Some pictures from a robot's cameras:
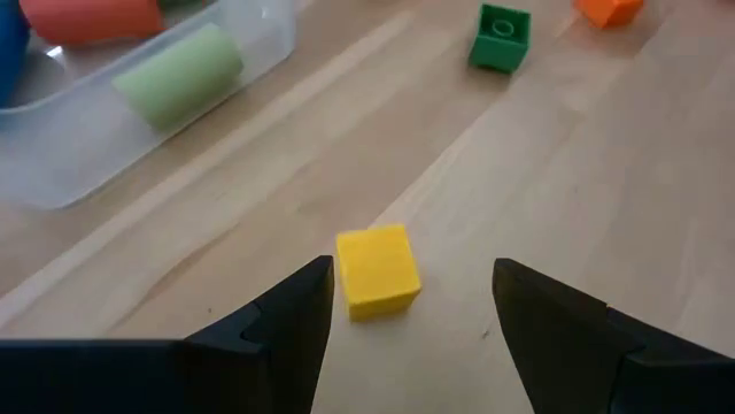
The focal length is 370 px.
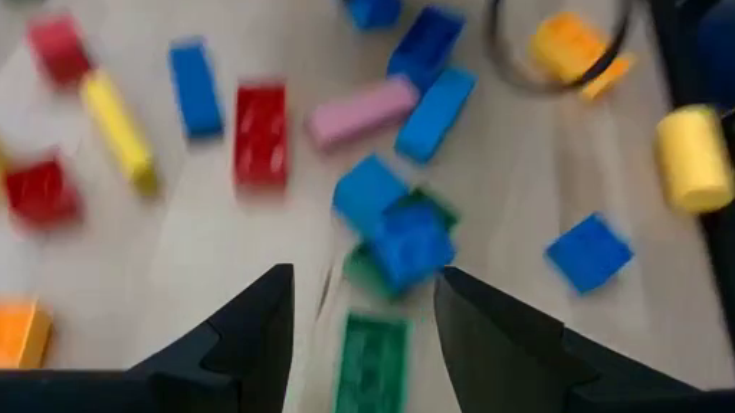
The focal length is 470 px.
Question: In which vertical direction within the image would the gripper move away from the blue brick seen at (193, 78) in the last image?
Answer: down

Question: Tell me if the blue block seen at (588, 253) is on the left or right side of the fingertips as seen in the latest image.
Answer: right

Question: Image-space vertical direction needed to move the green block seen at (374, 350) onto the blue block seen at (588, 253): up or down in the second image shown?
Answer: up

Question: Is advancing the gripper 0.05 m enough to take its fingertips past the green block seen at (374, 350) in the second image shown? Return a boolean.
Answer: false

